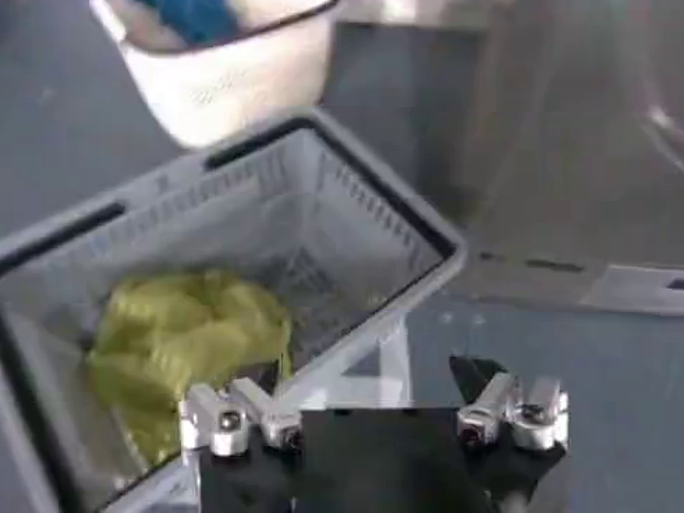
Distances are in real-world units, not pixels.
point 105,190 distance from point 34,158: 0.183 metres
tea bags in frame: no
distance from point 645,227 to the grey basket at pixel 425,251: 0.305 metres
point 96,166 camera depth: 0.881 metres
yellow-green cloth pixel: 188,342
